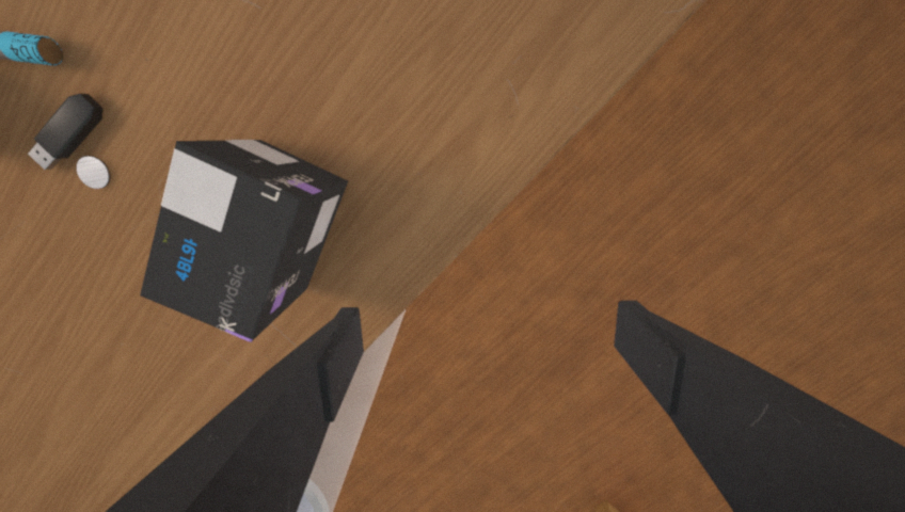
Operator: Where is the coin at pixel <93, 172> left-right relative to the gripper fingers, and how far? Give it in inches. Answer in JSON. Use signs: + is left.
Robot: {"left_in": 9.1}
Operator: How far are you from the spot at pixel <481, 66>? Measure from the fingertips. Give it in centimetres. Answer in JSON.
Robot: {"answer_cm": 15.0}
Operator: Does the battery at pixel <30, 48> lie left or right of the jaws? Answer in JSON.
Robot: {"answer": "left"}
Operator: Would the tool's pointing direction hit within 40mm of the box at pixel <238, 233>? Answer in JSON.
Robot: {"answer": false}
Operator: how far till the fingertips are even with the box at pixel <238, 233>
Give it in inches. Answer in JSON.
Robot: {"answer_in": 1.9}
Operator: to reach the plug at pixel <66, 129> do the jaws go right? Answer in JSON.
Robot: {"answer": false}
